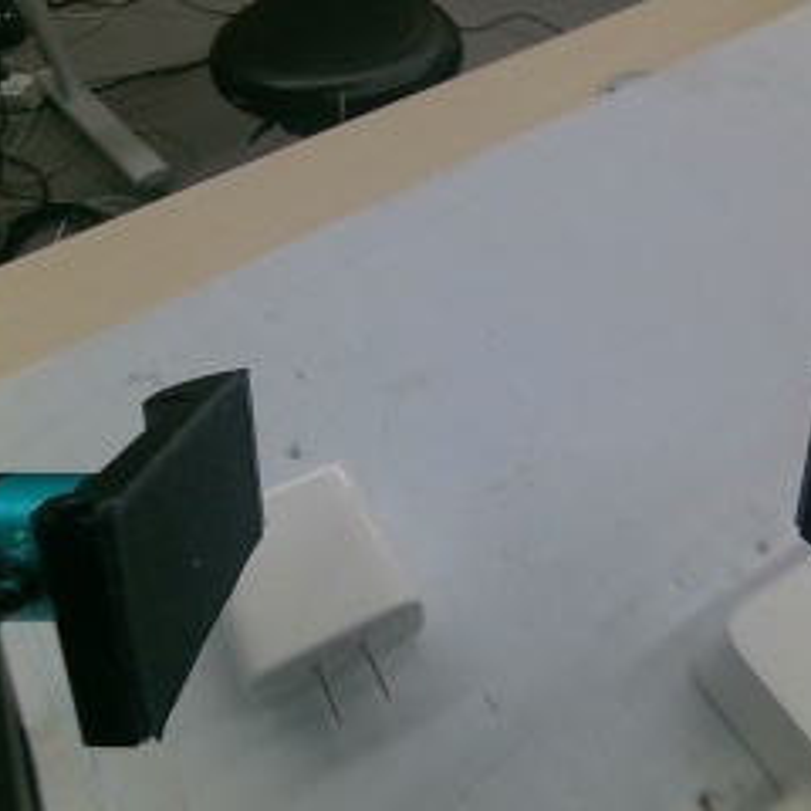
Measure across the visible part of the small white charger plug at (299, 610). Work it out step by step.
Real size: about 4.5 cm
Edges: (232, 644), (398, 561)
Size in pixels = sqrt((398 - 232)^2 + (644 - 561)^2) = 186 px
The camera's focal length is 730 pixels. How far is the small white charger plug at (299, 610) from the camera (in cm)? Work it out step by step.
Depth = focal length * real size / size in pixels = 730 * 4.5 / 186 = 17.7 cm
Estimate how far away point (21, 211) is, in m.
1.464
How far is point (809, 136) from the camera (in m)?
0.358
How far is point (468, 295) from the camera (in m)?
0.279
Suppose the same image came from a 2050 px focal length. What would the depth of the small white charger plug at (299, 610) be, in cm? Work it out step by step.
Depth = focal length * real size / size in pixels = 2050 * 4.5 / 186 = 49.6 cm
